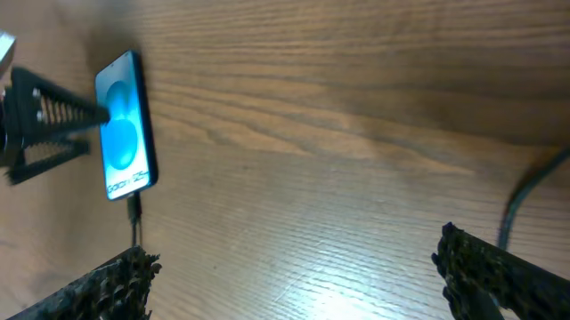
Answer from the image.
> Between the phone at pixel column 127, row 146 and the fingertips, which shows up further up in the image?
The phone at pixel column 127, row 146.
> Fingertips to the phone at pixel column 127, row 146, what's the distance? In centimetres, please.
26.6cm.
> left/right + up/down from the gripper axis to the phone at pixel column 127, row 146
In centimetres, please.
Left 16.3cm, down 4.2cm.
